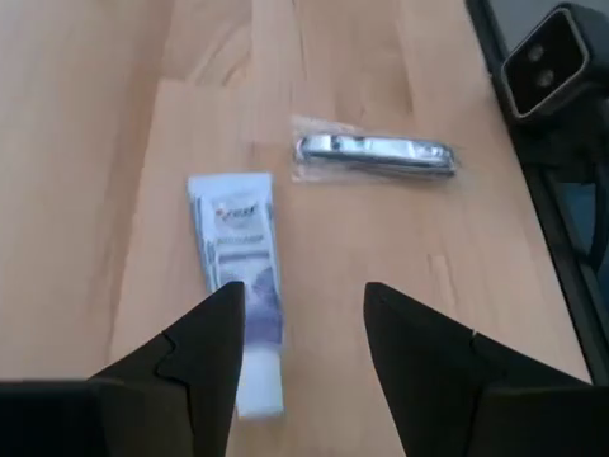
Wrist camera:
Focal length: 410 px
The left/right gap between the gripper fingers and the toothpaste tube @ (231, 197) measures 2.7 cm left.
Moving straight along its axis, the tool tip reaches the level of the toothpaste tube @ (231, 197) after 7.6 cm.
